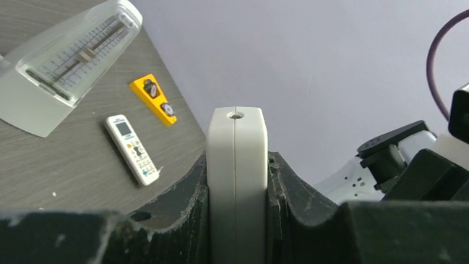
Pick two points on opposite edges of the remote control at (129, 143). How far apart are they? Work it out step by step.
Real span ~ 13.1 cm
Endpoints: (111, 116), (154, 181)
Apparent span = sqrt((154 - 111)**2 + (181 - 116)**2) = 78 px
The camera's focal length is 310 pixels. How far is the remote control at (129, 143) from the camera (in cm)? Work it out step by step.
Distance = focal length * real span / apparent span = 310 * 13.1 / 78 = 52.1 cm
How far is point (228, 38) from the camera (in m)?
0.882
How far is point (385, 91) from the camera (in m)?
0.807
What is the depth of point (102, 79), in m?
0.592
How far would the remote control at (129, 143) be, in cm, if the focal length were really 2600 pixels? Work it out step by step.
Distance = focal length * real span / apparent span = 2600 * 13.1 / 78 = 436.7 cm
